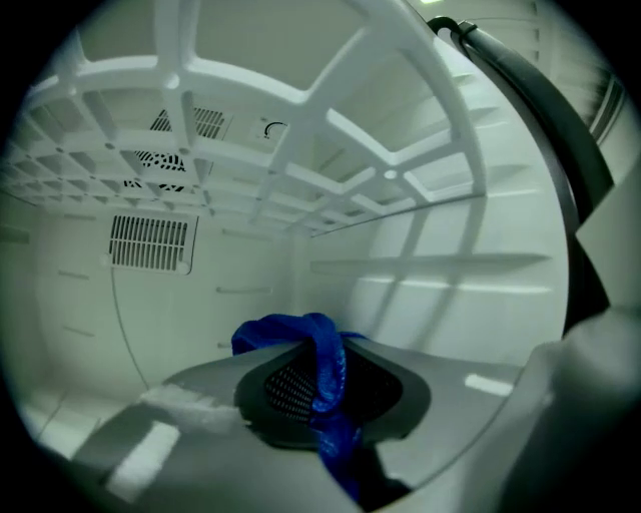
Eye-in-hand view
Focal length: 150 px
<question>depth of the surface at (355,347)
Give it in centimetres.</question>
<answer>The camera is 8.8 cm from the surface at (355,347).</answer>
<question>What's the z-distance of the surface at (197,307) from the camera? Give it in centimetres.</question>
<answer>12.0 cm or so.</answer>
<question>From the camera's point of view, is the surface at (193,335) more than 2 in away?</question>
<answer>Yes</answer>
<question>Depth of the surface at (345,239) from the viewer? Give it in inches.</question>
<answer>The camera is 4.8 in from the surface at (345,239).</answer>
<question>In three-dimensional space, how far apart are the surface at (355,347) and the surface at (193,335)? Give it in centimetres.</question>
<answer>Straight line: 15.5 cm.</answer>
